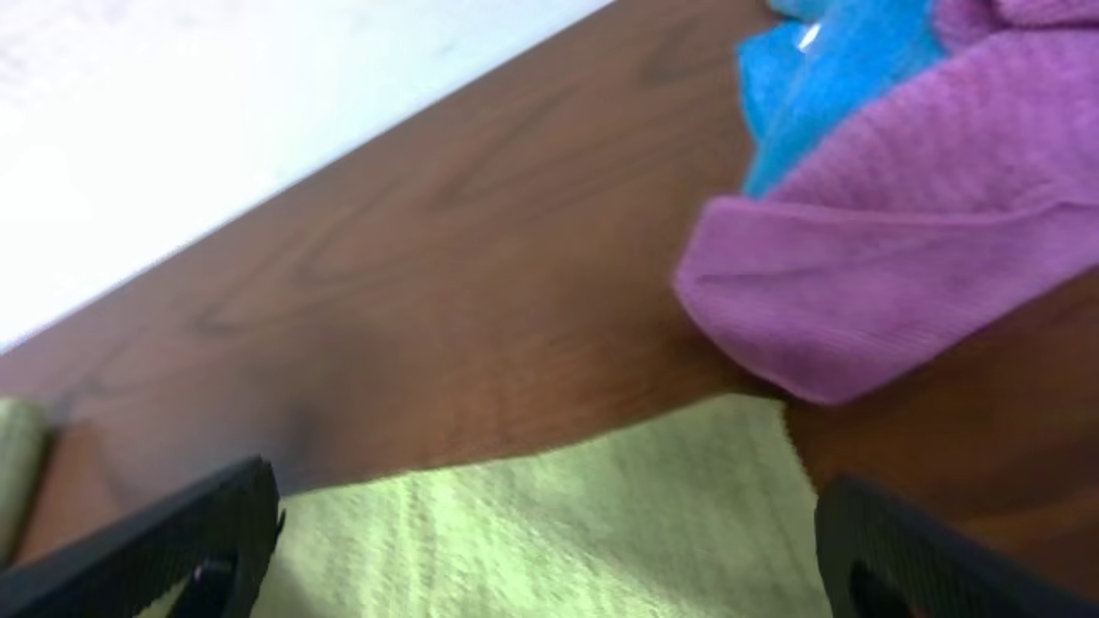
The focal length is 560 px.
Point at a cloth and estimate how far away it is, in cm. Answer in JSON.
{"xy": [929, 222], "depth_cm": 15.2}
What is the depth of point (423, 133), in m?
0.372
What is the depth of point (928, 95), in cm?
16.3
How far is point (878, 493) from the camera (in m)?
0.081
